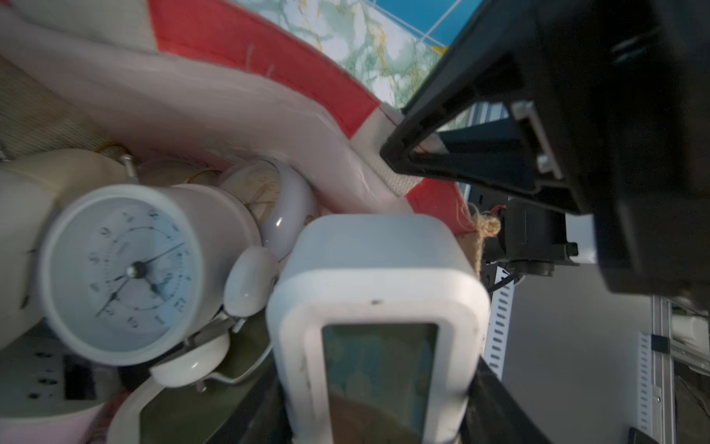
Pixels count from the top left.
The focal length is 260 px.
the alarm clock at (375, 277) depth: 0.060 m
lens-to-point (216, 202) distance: 0.162 m
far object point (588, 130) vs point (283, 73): Point (283, 73)
